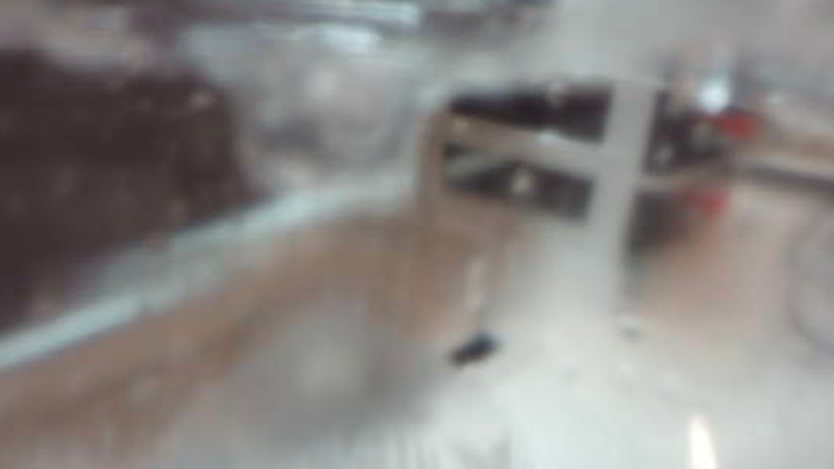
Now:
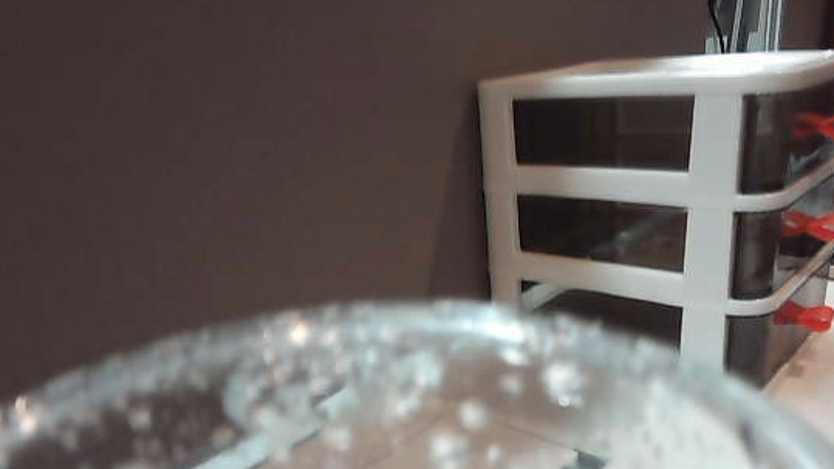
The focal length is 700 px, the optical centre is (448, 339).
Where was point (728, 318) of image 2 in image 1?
[636, 193]
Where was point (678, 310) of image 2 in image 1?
[592, 183]
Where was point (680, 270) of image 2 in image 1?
[599, 142]
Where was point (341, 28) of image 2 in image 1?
out of view
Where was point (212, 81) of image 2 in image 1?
out of view
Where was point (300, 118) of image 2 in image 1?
out of view
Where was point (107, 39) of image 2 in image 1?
out of view
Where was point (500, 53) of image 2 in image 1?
out of view
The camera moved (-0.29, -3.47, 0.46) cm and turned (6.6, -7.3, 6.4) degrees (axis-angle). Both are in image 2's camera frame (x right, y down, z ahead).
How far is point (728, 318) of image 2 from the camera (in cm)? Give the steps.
Same point in image 1: (636, 193)
Lens distortion: small
Without the rotation = (636, 193) rotated by (-6.6, 7.3, -6.4) degrees = (717, 246)
Shift in y = 246 − 318 = -72 px
Pixels from centre = 246 − 339 = -93 px
Depth = (focal length × move down − pixels from centre × move ahead) / shift = (700 × (-3.47) − (-93) × 0.46) / (-72) = (-2429 − (-42.78)) / (-72) = -2386.22 / (-72) = 33.1 cm
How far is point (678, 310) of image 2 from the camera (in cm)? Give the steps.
Same point in image 1: (592, 183)
Lens distortion: small
Without the rotation = (592, 183) rotated by (-6.6, 7.3, -6.4) degrees = (670, 242)
Shift in y = 242 − 310 = -68 px
Pixels from centre = 242 − 339 = -97 px
Depth = (focal length × move down − pixels from centre × move ahead) / shift = (700 × (-3.47) − (-97) × 0.46) / (-68) = (-2429 − (-44.62)) / (-68) = -2384.38 / (-68) = 35.1 cm
